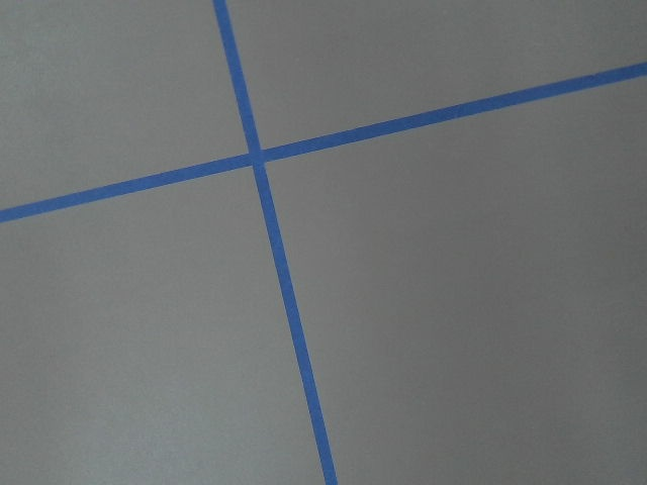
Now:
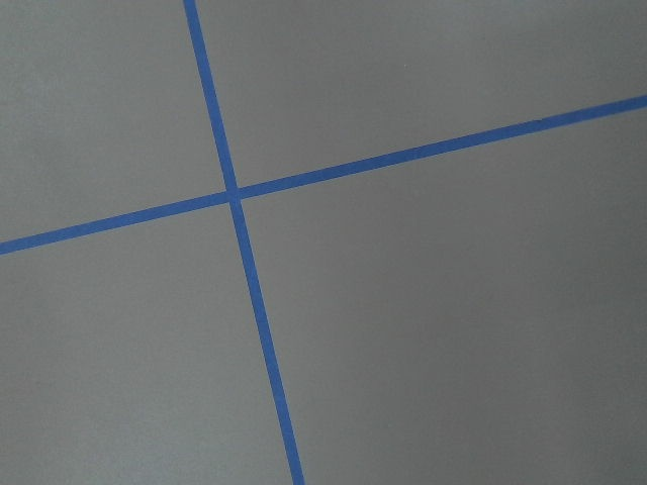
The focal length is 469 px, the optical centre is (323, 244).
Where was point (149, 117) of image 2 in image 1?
[163, 71]
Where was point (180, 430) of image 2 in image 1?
[201, 408]
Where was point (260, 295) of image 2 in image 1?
[285, 266]
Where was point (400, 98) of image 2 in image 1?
[440, 50]
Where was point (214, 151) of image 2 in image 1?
[236, 109]
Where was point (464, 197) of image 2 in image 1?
[508, 160]
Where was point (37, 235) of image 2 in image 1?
[45, 201]
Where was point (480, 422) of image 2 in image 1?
[518, 400]
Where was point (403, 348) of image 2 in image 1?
[439, 322]
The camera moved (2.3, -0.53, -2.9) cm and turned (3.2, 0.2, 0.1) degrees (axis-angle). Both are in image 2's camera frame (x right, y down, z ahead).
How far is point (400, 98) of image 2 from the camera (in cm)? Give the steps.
In image 1: (440, 50)
Lens distortion: small
With the camera's turn undone = (440, 50) rotated by (-3.2, -0.2, -0.1) degrees = (436, 80)
Shift in x = 436 - 400 = 36 px
Pixels from centre = 436 - 323 = 113 px
Depth = (focal length · move right - pixels from centre · move ahead) / shift = (469 · 2.3 - 113 · (-2.9)) / 36 = (1078.7 - (-327.7)) / 36 = 1406.4 / 36 = 39.1 cm
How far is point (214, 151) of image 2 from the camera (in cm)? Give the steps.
In image 1: (236, 109)
Lens distortion: small
With the camera's turn undone = (236, 109) rotated by (-3.2, -0.2, -0.1) degrees = (235, 137)
Shift in x = 235 - 214 = 21 px
Pixels from centre = 235 - 323 = -88 px
Depth = (focal length · move right - pixels from centre · move ahead) / shift = (469 · 2.3 - (-88) · (-2.9)) / 21 = (1078.7 - 255.2) / 21 = 823.5 / 21 = 39.2 cm
